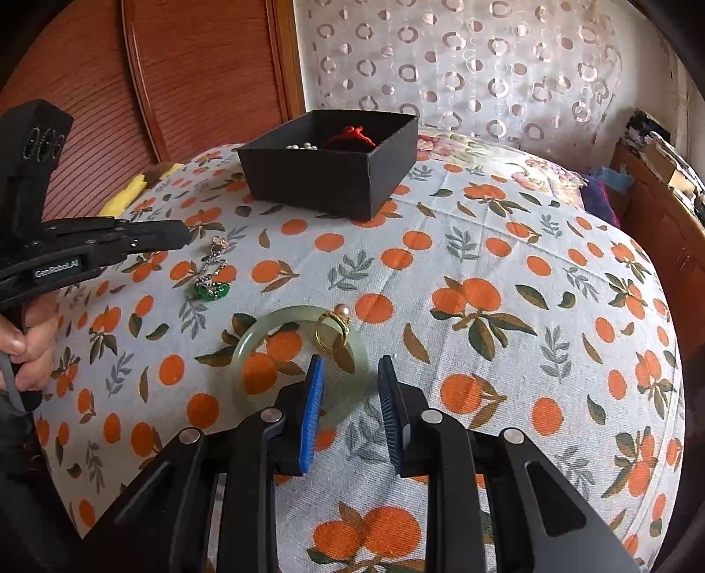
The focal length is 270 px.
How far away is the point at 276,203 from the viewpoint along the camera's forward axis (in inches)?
9.17

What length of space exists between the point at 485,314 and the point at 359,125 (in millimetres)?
235

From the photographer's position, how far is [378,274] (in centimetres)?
17.0

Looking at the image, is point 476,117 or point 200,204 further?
point 476,117

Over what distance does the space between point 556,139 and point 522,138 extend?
0.882 ft

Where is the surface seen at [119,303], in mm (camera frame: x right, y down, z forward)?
(-204, 5, 174)

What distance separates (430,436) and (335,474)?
0.182 feet

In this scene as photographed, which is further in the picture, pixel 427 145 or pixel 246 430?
pixel 427 145

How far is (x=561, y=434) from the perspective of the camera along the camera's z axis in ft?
0.311

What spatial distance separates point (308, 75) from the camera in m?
1.681

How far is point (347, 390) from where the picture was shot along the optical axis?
4.93 inches

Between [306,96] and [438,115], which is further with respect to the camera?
[306,96]

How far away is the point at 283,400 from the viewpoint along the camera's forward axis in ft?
0.276

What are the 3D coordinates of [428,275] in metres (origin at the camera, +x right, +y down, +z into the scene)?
(0.049, -0.014, 0.167)

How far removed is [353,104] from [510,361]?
2294 millimetres

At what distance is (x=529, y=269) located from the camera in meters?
0.164

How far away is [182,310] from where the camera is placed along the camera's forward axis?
16.4 centimetres
